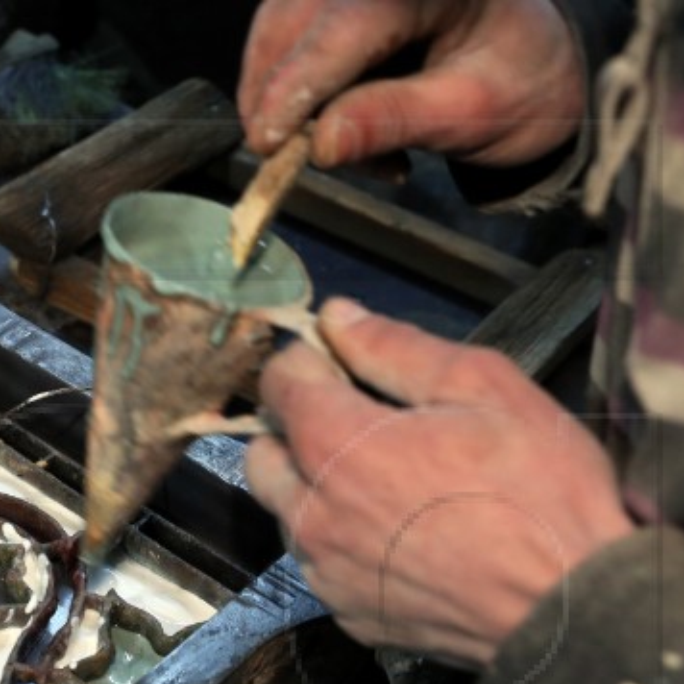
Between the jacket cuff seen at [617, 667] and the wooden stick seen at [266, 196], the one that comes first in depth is the jacket cuff.
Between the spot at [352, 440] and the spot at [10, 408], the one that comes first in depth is the spot at [352, 440].
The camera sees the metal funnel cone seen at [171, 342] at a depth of 83.3cm.
